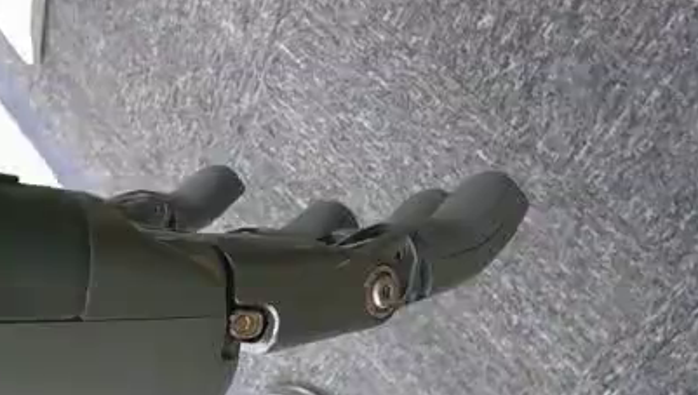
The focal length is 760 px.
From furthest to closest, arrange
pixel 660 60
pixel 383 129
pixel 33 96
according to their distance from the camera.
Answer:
pixel 33 96, pixel 383 129, pixel 660 60

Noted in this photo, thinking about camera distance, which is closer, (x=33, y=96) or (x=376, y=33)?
(x=376, y=33)

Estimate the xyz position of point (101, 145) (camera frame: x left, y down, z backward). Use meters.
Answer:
(0.404, -0.086, -1.207)

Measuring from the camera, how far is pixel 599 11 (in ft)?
1.889

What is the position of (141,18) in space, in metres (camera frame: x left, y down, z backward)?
(0.280, -0.242, -0.987)

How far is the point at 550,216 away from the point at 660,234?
9.6 centimetres

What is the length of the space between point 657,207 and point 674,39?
13.9cm

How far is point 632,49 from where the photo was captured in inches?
22.55

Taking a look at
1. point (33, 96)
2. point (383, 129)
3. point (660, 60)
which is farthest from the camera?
point (33, 96)

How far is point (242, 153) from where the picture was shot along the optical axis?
3.134ft

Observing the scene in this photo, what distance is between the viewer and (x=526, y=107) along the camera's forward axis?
2.153 feet

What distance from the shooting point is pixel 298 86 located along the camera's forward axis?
839 mm

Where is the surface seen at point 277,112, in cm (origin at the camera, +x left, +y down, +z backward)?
(8.5, -10.1, -87.9)

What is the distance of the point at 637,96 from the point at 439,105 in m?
0.191

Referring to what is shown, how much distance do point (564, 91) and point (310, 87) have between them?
0.300 meters

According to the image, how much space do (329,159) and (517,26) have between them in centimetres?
29.4

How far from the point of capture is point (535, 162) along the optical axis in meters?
0.674

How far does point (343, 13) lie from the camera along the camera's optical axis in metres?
0.750

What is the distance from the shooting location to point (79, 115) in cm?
121.5

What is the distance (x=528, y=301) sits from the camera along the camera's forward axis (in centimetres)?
74.5

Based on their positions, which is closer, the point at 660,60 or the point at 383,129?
the point at 660,60

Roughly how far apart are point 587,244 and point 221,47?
481 mm
